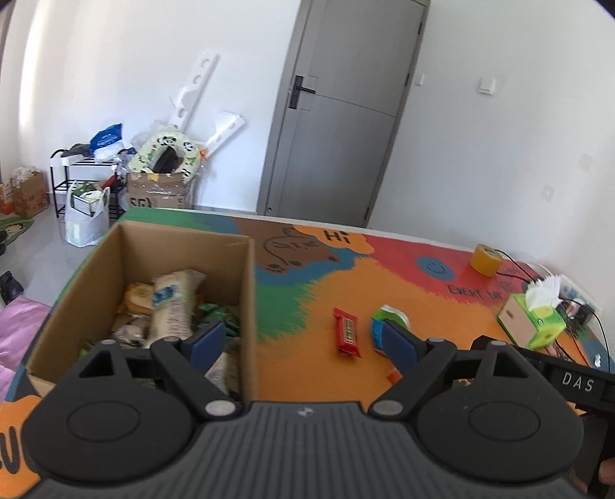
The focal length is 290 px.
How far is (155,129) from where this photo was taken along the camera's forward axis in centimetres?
131.6

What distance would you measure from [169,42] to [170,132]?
0.695 metres

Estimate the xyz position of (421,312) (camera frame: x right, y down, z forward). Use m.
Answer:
(0.180, 0.087, 0.413)

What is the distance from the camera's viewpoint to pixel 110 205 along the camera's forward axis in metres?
1.566

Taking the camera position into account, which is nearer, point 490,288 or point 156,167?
point 490,288

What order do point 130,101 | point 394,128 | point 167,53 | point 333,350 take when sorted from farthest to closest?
point 394,128 → point 130,101 → point 167,53 → point 333,350

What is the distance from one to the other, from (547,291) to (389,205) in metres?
1.556

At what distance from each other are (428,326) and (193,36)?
1928 millimetres

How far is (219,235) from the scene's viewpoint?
0.285m

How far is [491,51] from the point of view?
0.866 metres

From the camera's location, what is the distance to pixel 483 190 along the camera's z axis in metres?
1.037

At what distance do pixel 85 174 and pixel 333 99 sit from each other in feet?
5.836

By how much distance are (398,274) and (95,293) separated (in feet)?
1.510

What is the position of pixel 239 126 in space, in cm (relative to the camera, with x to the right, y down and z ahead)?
(-38.9, -77.1, 152.8)

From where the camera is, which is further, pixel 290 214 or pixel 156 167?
pixel 290 214

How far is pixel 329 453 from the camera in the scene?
46 mm

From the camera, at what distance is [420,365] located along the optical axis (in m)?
0.079

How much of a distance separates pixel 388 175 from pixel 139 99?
5.891 feet

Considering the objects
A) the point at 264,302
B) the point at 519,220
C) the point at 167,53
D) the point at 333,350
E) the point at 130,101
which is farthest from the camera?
the point at 130,101

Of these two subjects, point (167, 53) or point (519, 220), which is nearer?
point (519, 220)

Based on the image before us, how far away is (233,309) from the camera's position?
317 mm

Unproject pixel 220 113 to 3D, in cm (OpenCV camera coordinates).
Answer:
(-53.4, -90.7, 158.8)

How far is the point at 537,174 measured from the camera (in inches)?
29.38
